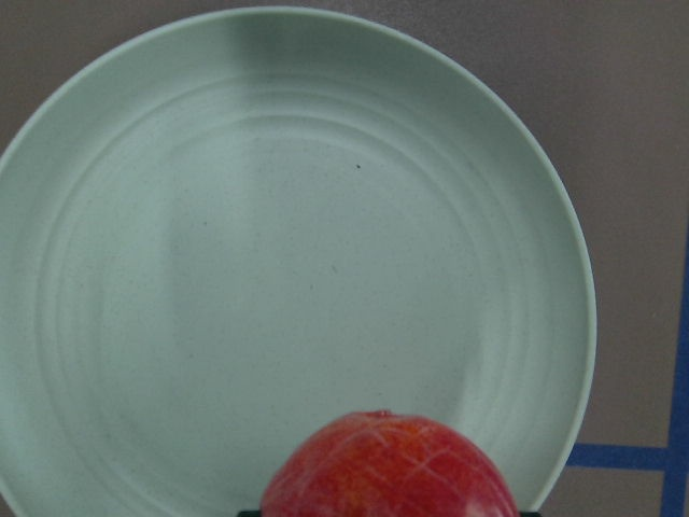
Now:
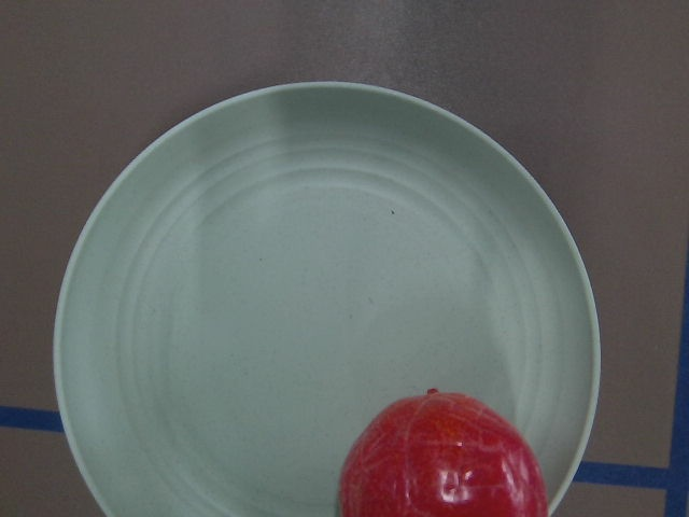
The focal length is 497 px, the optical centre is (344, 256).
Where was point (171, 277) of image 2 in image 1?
[100, 245]
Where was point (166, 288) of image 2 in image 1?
[94, 257]
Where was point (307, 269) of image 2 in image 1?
[260, 234]
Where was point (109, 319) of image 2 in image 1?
[25, 295]
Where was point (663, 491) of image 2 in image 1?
[661, 473]
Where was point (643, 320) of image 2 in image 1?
[640, 285]
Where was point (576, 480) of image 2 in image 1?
[568, 465]
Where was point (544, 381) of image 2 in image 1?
[531, 356]
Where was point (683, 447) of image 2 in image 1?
[682, 425]
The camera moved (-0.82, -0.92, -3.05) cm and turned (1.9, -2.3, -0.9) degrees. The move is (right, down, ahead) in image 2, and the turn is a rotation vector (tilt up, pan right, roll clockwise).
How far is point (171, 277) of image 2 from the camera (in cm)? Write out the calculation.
Match in image 1: (100, 245)
Lens distortion: small
Without the rotation = (100, 245) rotated by (-1.9, 2.3, 0.9) degrees = (124, 258)
Parallax in x = 124 − 171 = -47 px
Pixels from centre = 124 − 344 = -220 px
Depth = (focal length × move right − pixels from centre × move ahead) ÷ parallax = (497 × (-0.82) − (-220) × (-3.05)) ÷ (-47) = (-407.54 − 671) ÷ (-47) = -1078.54 ÷ (-47) = 22.9 cm
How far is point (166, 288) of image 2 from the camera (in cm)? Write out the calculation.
Match in image 1: (94, 257)
Lens distortion: small
Without the rotation = (94, 257) rotated by (-1.9, 2.3, 0.9) degrees = (118, 270)
Parallax in x = 118 − 166 = -48 px
Pixels from centre = 118 − 344 = -226 px
Depth = (focal length × move right − pixels from centre × move ahead) ÷ parallax = (497 × (-0.82) − (-226) × (-3.05)) ÷ (-48) = (-407.54 − 689.3) ÷ (-48) = -1096.84 ÷ (-48) = 22.9 cm
